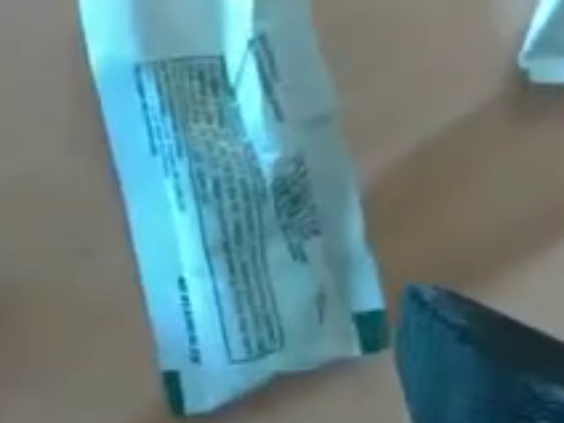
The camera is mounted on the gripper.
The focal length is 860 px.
**Question:** How far does the camera sit from pixel column 379, row 267?
**Answer:** 13.1 centimeters

**Question:** camera to pixel column 150, row 280 distance pls
**Answer:** 11.1 centimeters

**Question:** How far from pixel column 560, row 73 is pixel column 254, row 349?
**Answer:** 6.2 centimeters

**Question:** Pixel column 285, row 158 is how far from the camera?
**Answer:** 11.3 centimeters

**Question:** Range to pixel column 254, row 349?
**Answer:** 11.8 centimeters

